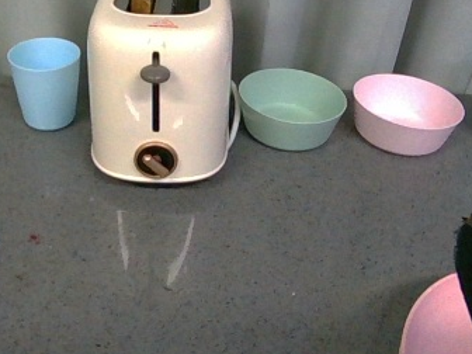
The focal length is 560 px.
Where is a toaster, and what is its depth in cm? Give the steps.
Pixel: (163, 125)
Opposite edges: (89, 74), (231, 68)
Apparent size = sqrt((231 - 89)^2 + (74 - 68)^2) = 142 px
Physical size: about 12.4 cm
Distance = focal length * physical size / apparent size = 560 * 12.4 / 142 = 48.9 cm
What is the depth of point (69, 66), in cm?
58.6
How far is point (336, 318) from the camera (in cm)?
42.3
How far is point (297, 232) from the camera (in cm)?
50.3
